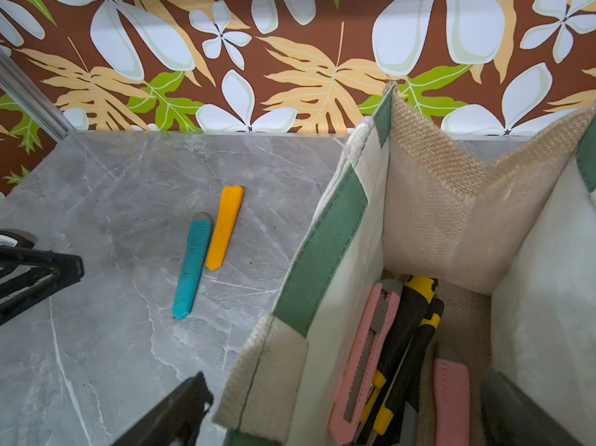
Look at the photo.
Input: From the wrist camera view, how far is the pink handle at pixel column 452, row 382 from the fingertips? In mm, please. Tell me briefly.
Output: 244 mm away.
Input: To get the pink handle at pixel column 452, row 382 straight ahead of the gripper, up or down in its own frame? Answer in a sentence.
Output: Move the gripper down.
